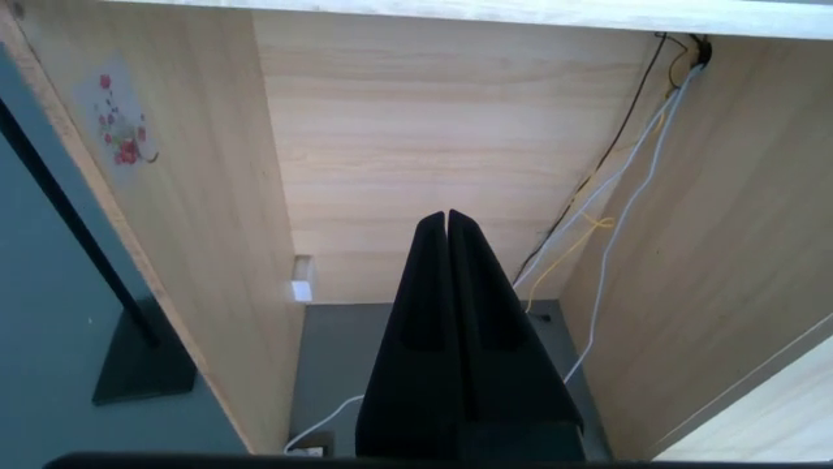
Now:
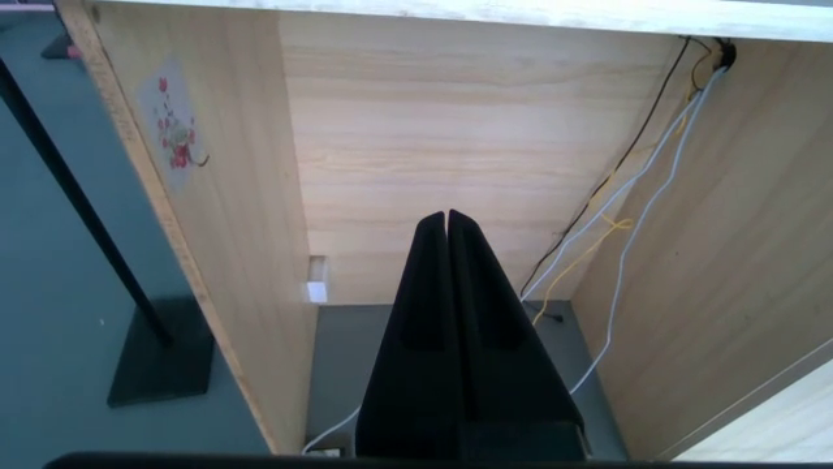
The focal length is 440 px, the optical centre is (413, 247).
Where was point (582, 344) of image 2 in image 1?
[569, 343]
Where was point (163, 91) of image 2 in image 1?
[105, 88]
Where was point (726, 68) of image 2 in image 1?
[703, 66]
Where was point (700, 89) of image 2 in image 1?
[678, 87]
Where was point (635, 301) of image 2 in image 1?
[619, 300]
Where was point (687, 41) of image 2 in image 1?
[663, 38]
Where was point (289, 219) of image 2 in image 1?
[267, 218]
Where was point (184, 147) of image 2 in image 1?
[131, 143]
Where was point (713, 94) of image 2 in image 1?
[690, 92]
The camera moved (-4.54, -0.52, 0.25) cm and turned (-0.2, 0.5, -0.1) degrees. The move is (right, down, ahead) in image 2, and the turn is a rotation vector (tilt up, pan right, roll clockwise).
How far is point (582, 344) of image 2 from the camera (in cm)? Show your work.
Same point in image 1: (569, 343)
Lens distortion: small
Corrected for the turn = (569, 343) rotated by (0.2, -0.5, 0.1) degrees = (564, 341)
Shift in x = 564 − 582 = -18 px
Pixels from centre = 564 − 413 = 151 px
Depth = (focal length × move right − pixels from centre × move ahead) / shift = (440 × (-4.54) − 151 × 0.25) / (-18) = (-1997.6 − 37.75) / (-18) = -2035.35 / (-18) = 113.1 cm
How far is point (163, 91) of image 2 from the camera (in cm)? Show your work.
Same point in image 1: (105, 88)
Lens distortion: small
Corrected for the turn = (105, 88) rotated by (0.2, -0.5, 0.1) degrees = (99, 85)
Shift in x = 99 − 163 = -64 px
Pixels from centre = 99 − 413 = -314 px
Depth = (focal length × move right − pixels from centre × move ahead) / shift = (440 × (-4.54) − (-314) × 0.25) / (-64) = (-1997.6 − (-78.5)) / (-64) = -1919.1 / (-64) = 30.0 cm
